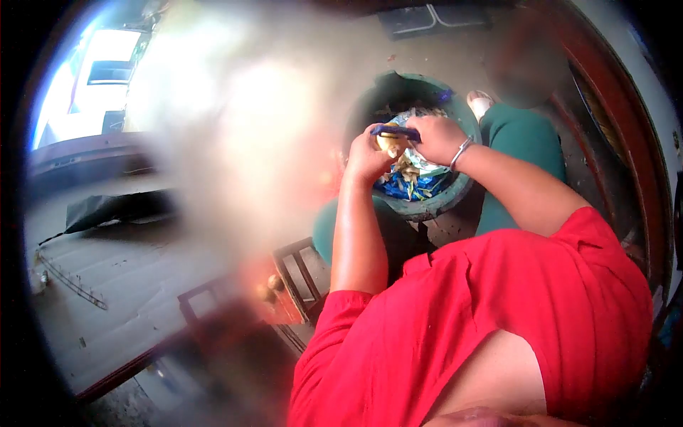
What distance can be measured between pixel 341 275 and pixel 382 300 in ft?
0.346

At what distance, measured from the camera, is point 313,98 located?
2.626 ft

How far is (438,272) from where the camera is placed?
21.4 centimetres

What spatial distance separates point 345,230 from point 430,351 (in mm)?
219

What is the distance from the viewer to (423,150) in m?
0.330

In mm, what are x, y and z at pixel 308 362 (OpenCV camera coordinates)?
(-59, 166, 214)

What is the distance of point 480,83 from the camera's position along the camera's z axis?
0.640 metres

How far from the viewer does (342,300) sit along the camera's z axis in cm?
29.0

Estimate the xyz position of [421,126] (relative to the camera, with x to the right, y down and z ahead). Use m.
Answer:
(0.099, -0.149, 0.315)

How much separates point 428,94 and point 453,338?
53.8 cm

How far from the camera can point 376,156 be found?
330 mm

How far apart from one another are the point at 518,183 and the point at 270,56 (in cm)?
117.0

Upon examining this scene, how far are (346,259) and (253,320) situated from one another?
71.2cm

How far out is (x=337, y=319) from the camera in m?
0.262

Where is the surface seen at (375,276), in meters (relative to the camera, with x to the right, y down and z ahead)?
(0.026, 0.084, 0.323)

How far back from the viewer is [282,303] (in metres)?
0.739

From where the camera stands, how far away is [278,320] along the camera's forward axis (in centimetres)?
77.8
